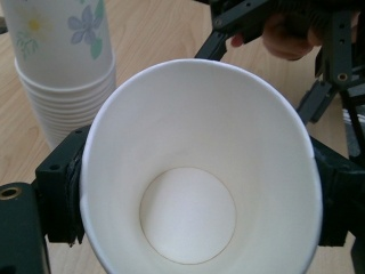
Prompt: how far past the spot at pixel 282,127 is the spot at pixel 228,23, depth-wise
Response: 0.090 m.

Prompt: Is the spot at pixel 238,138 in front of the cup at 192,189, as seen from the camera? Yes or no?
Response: Yes.

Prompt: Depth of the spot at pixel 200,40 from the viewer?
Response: 0.407 m.

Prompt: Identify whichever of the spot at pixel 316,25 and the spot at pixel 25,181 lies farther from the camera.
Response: The spot at pixel 25,181.

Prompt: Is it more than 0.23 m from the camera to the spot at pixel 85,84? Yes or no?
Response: No.

